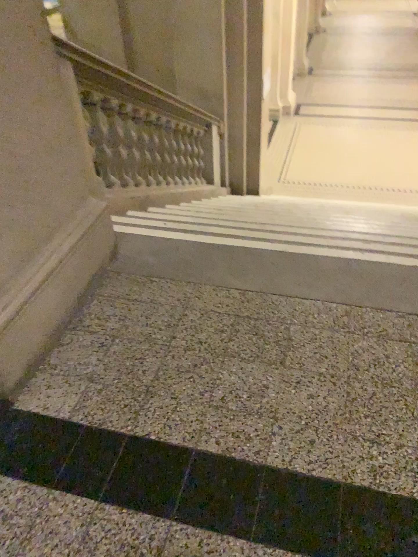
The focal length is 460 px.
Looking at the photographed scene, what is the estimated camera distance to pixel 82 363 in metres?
1.58

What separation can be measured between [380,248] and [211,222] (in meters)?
0.91

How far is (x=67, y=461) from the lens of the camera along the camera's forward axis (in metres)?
1.30

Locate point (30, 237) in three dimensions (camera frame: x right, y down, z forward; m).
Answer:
(-0.57, -0.11, 1.49)

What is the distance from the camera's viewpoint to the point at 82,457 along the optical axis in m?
1.31

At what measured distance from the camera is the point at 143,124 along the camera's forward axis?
11.3 ft

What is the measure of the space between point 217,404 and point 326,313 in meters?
0.57

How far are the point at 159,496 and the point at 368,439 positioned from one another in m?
0.60

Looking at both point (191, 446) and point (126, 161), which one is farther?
point (126, 161)

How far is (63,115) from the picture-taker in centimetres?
157

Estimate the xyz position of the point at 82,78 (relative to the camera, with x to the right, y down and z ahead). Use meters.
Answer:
(-0.66, -1.03, 2.44)

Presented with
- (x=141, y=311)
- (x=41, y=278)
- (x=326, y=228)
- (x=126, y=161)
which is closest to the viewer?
(x=41, y=278)

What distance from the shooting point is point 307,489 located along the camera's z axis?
3.93ft

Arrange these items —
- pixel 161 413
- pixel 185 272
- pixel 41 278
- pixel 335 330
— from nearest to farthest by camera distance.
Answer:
pixel 161 413 < pixel 41 278 < pixel 335 330 < pixel 185 272

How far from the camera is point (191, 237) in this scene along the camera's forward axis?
2197 millimetres

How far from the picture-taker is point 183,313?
1758mm

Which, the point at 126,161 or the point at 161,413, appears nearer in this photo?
the point at 161,413

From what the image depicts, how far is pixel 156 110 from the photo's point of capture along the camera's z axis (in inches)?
142

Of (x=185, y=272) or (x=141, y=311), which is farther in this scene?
(x=185, y=272)

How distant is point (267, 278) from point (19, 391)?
101 cm

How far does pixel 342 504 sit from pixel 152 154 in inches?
118

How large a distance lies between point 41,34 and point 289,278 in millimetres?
1226

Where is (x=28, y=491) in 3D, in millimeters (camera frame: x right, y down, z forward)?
(-485, 591, 1245)
